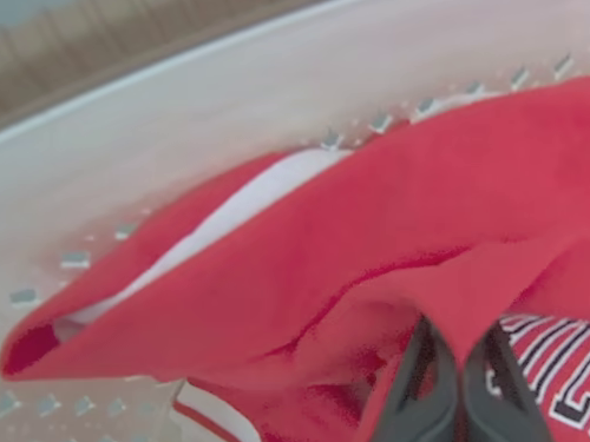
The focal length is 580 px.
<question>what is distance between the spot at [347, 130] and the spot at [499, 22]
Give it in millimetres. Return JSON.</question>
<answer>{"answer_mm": 43}</answer>
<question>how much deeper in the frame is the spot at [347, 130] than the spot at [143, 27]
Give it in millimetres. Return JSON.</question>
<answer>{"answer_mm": 36}</answer>
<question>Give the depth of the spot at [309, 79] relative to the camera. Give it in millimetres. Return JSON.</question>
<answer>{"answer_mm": 129}</answer>
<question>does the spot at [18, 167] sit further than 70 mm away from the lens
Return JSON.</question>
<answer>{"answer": true}</answer>
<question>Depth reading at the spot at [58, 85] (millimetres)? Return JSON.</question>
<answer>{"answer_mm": 114}</answer>
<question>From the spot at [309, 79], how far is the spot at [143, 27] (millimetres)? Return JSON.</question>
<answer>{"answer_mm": 34}</answer>
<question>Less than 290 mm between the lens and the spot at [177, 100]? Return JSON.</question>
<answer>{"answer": true}</answer>
